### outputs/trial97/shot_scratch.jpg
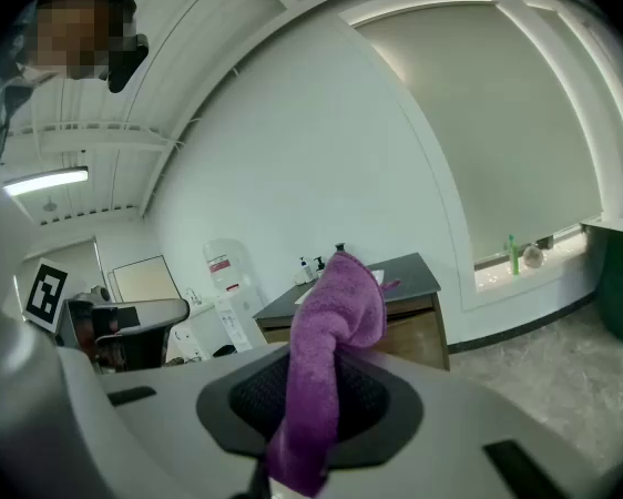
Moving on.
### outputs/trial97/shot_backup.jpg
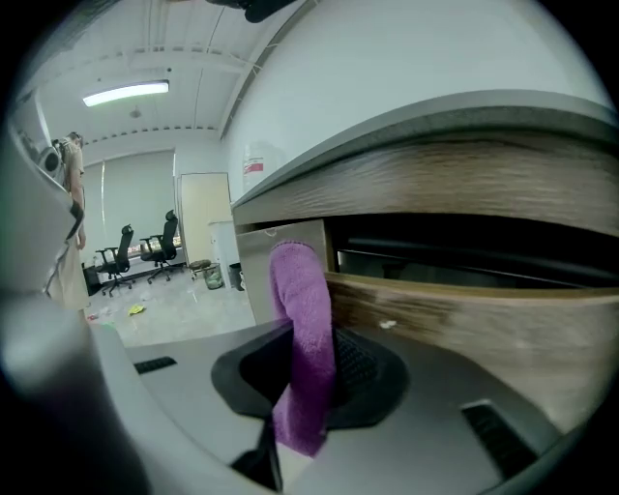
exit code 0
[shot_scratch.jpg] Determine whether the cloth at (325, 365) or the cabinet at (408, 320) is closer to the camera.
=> The cloth.
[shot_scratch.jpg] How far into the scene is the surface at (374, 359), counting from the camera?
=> About 3.0 inches.
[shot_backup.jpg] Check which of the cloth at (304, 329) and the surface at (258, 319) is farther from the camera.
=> The surface at (258, 319).
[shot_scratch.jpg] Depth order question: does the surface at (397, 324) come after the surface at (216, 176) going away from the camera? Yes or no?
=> No.
